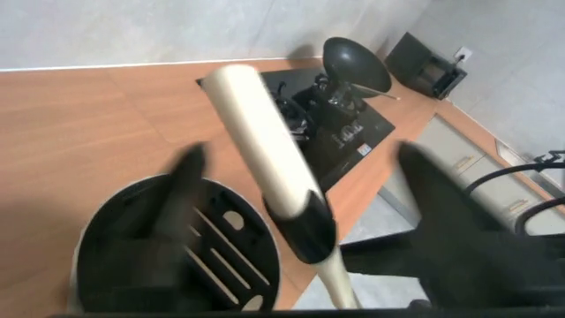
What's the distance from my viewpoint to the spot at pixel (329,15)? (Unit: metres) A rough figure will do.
The camera is 1.08 m from the spot at pixel (329,15).
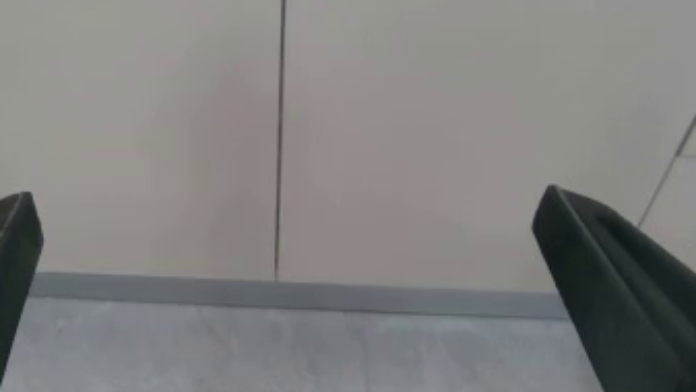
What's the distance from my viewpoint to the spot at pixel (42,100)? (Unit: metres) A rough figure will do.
The camera is 0.67 m from the spot at pixel (42,100).
